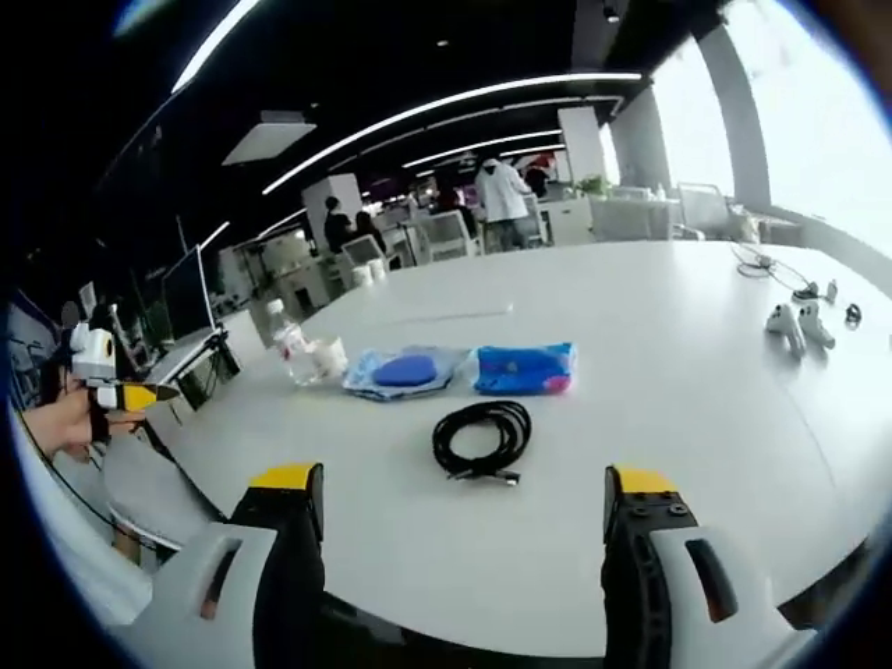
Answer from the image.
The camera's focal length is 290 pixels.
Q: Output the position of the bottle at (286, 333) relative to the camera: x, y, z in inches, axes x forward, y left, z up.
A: [18.9, 12.7, 0.5]
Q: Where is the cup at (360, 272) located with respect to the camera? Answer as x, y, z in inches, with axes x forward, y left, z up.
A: [46.1, 16.6, 11.3]
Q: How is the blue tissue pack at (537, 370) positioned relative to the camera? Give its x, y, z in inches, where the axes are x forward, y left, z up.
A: [15.6, -4.2, -1.6]
